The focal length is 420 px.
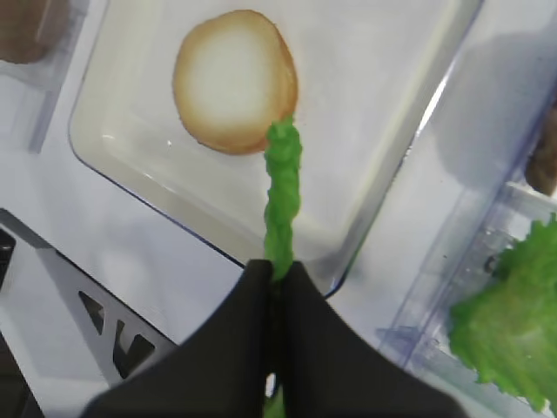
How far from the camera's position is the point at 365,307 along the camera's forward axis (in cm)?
27.8

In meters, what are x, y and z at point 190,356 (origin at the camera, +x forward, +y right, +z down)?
(0.070, -0.015, 0.026)

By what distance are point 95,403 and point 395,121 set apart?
9.57 inches

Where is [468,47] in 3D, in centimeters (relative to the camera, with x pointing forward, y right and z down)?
(25.2, 11.0, -8.7)

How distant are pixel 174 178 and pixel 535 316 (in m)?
0.254

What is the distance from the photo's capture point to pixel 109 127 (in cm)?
35.9

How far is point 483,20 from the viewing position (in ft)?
0.814

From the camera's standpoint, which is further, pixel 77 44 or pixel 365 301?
pixel 77 44

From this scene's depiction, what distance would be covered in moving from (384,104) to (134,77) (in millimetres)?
204

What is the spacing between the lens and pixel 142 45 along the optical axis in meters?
0.342

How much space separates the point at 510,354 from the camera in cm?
20.2

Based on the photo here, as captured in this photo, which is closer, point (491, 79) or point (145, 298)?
point (491, 79)

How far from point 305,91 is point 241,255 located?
12.5 centimetres

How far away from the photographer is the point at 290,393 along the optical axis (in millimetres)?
95

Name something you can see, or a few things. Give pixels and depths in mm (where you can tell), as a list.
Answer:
- lettuce [282,187]
- tray [383,113]: 269 mm

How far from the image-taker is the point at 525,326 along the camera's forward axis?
18.6cm

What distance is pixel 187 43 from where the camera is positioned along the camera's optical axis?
0.999 ft

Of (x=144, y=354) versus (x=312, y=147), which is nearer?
(x=312, y=147)
